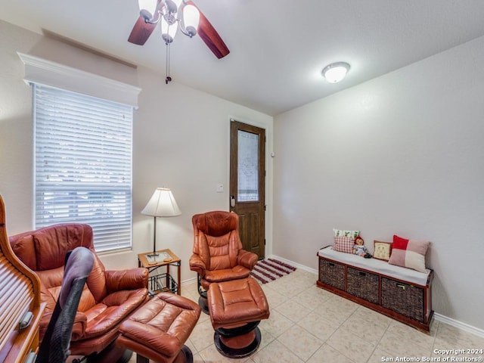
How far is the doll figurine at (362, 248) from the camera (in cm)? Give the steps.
Edge pixels: (357, 236), (369, 258)
Actual size ≈ 34.0 cm
Size in pixels = √((369 − 357)² + (258 − 236)²) = 25 px
Focal length ≈ 190 px
Distance from the camera = focal length × actual size ÷ size in pixels = 190 × 34.0 ÷ 25 = 258.4 cm
